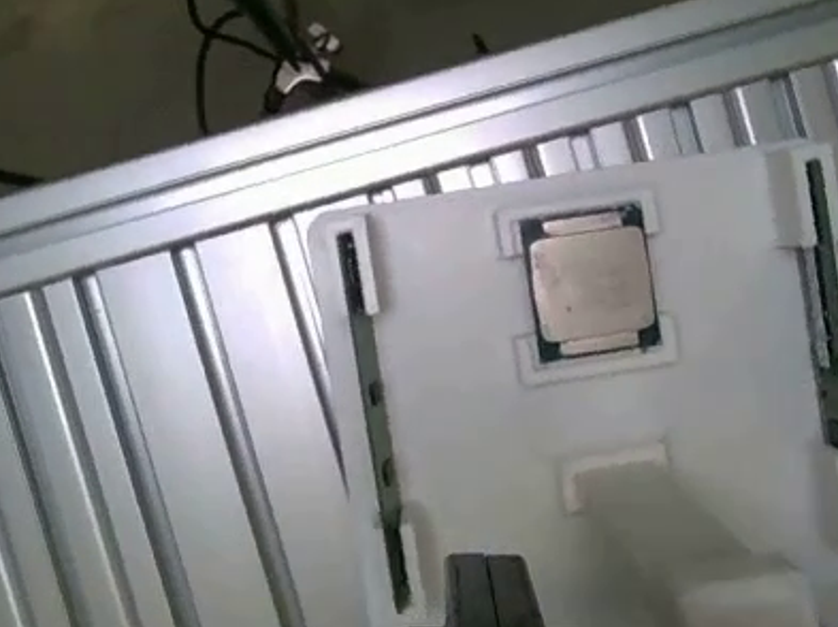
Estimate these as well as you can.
Prompt: 3 in of clearance, enough for the square silver processor chip seen at column 589, row 256? True or false?
Response: True

